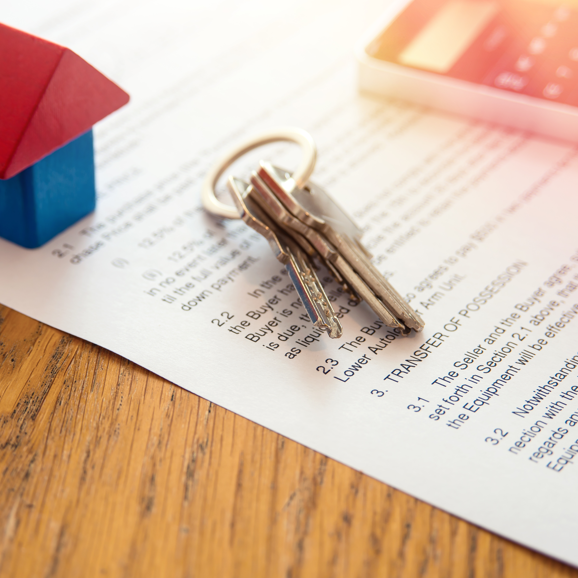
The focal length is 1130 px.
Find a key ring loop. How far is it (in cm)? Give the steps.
Location: (247, 148)
Edge pixels: (202, 195), (312, 137)
Apparent size = sqrt((312 - 202)**2 + (195 - 137)**2) = 124 px
Real size ~ 2.9 cm
Distance from the camera = focal length * real size / apparent size = 1130 * 2.9 / 124 = 26.4 cm
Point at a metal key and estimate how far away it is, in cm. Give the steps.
Location: (338, 241)
Edge pixels: (261, 163), (417, 330)
Apparent size = sqrt((417 - 261)**2 + (330 - 163)**2) = 229 px
Real size ~ 4.8 cm
Distance from the camera = focal length * real size / apparent size = 1130 * 4.8 / 229 = 23.7 cm
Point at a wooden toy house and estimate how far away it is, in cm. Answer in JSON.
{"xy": [18, 129], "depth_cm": 22.9}
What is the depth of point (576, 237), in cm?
26.2
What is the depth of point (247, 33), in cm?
33.8
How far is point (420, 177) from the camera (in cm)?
28.2
